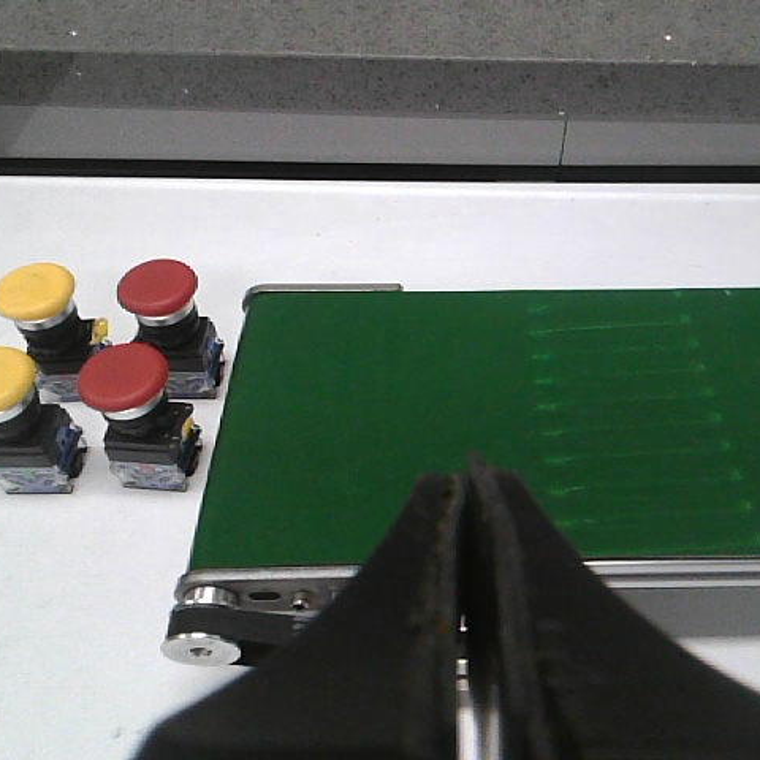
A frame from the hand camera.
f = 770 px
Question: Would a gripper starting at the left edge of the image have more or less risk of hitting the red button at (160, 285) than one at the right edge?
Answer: More

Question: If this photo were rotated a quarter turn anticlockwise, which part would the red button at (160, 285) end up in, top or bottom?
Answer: Bottom

